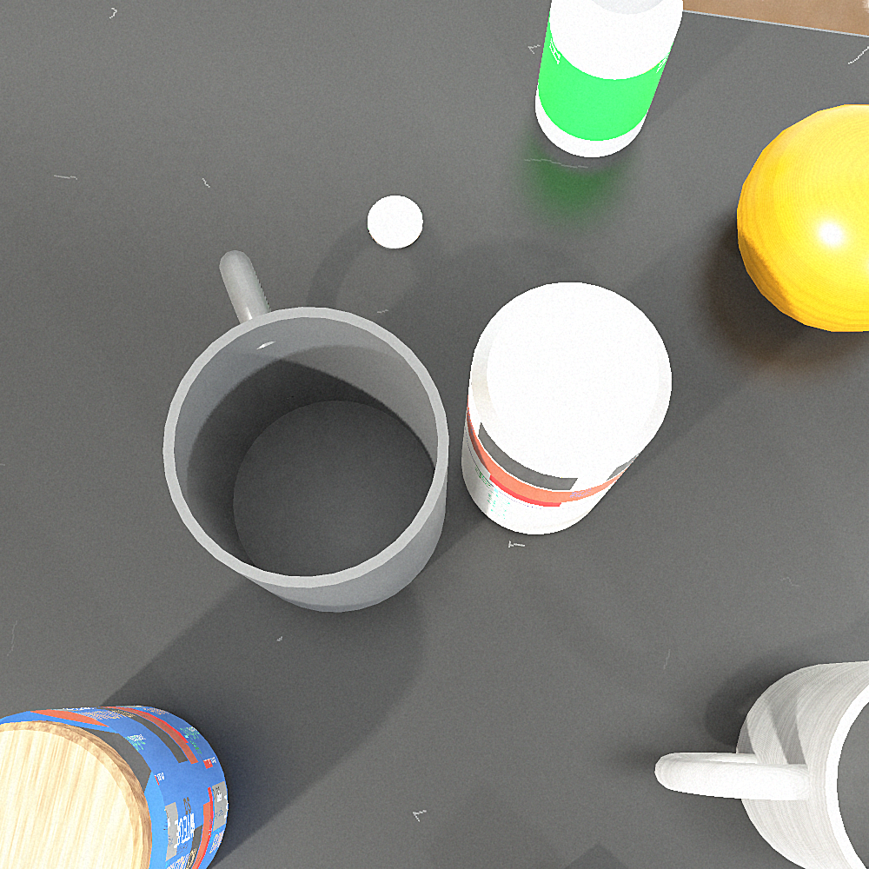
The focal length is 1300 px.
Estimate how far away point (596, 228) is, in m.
0.488
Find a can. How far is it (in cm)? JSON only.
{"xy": [560, 404], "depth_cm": 33.7}
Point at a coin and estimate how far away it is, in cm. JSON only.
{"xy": [394, 222], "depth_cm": 48.6}
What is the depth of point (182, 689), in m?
0.455
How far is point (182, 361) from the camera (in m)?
0.478
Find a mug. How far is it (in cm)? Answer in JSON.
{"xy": [308, 452], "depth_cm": 46.7}
